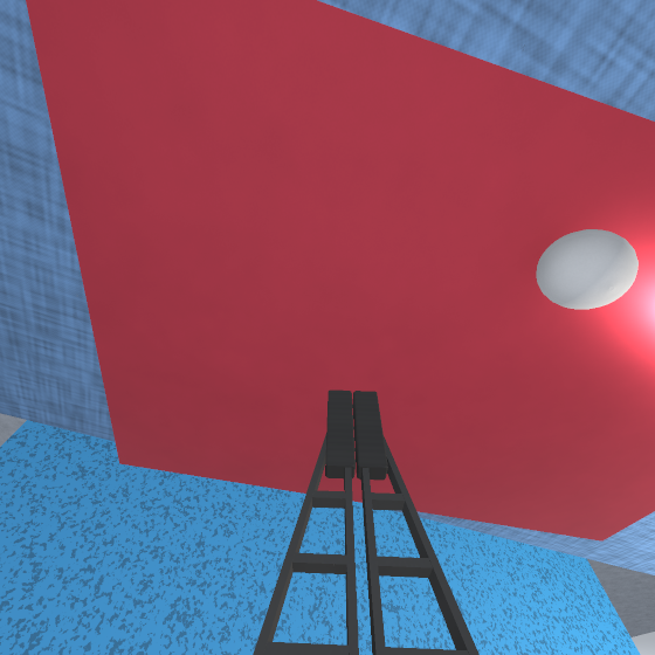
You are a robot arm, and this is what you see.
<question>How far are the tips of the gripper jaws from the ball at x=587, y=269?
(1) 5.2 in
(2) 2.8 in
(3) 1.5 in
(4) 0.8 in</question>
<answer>1</answer>
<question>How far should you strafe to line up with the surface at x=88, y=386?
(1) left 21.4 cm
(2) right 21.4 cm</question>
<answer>1</answer>
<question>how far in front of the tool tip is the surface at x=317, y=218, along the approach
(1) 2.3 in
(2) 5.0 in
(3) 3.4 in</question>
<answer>3</answer>
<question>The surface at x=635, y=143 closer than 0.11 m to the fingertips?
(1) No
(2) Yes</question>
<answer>1</answer>
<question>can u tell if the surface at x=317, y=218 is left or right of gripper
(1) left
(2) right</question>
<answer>1</answer>
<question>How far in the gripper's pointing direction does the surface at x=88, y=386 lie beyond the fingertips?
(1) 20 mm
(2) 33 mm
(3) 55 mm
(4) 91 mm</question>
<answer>4</answer>
